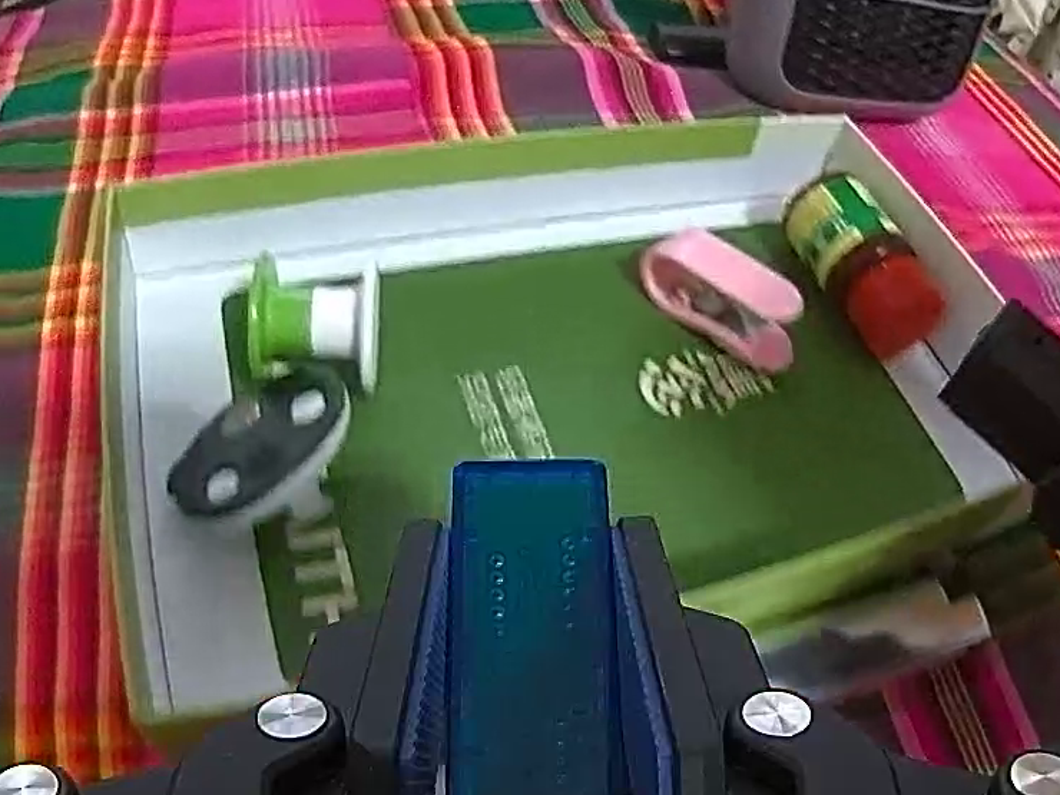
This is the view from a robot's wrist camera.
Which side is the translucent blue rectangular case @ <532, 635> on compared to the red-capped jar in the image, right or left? left
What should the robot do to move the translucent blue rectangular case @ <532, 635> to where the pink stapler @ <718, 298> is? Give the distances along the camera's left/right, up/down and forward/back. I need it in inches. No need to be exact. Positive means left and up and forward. -2, +2, +6
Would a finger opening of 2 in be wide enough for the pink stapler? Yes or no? Yes
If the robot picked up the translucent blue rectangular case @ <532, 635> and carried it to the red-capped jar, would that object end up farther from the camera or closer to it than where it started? farther
